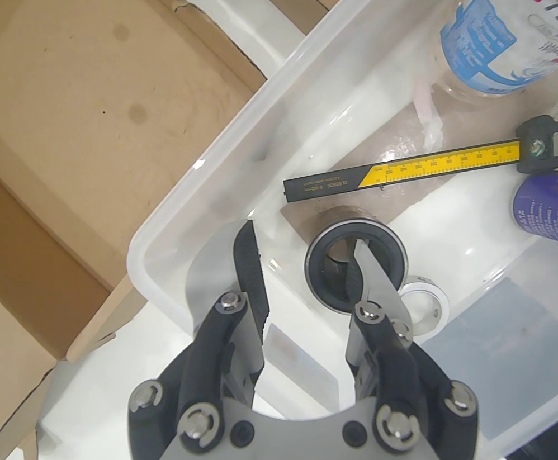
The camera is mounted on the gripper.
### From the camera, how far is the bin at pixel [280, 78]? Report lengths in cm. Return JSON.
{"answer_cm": 9.9}

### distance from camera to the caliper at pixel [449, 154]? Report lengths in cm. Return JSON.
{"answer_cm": 17.1}

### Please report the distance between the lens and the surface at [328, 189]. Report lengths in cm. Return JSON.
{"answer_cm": 18.8}

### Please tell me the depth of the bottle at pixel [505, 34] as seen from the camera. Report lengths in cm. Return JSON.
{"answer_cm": 10.2}

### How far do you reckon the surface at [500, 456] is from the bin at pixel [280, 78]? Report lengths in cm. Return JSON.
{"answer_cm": 19.4}

